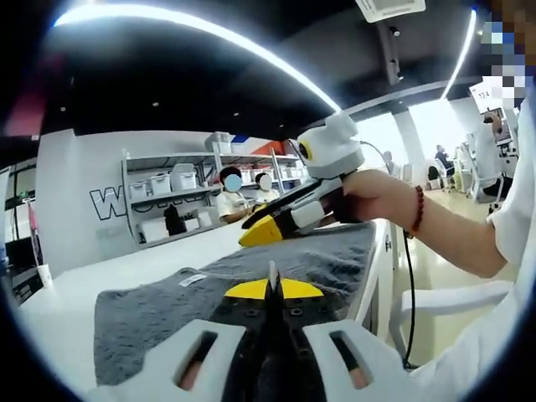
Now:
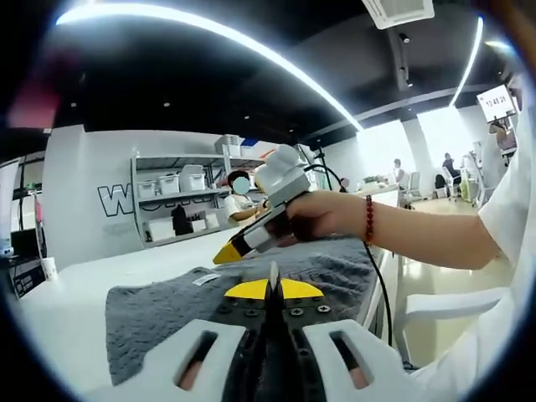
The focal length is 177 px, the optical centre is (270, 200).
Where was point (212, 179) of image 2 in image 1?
[203, 177]
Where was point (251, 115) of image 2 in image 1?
[241, 111]
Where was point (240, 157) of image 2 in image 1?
[231, 154]
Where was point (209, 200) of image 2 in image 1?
[201, 199]
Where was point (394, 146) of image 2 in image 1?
[385, 138]
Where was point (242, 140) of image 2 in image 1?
[232, 137]
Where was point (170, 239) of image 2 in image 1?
[164, 240]
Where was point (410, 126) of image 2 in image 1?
[402, 119]
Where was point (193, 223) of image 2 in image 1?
[186, 222]
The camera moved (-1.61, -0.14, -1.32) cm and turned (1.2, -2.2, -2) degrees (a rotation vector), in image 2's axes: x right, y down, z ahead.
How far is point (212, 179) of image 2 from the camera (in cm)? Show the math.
Match in image 1: (203, 177)
Lens distortion: small
Without the rotation = (203, 177) rotated by (-1.2, 2.2, 2) degrees = (212, 179)
Disparity in x = 212 − 212 = 0 px, too small to triangulate
Depth ≈ 319.5 cm
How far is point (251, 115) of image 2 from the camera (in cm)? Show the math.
Match in image 1: (241, 111)
Lens distortion: too large to triangulate
Depth ≈ 336.2 cm
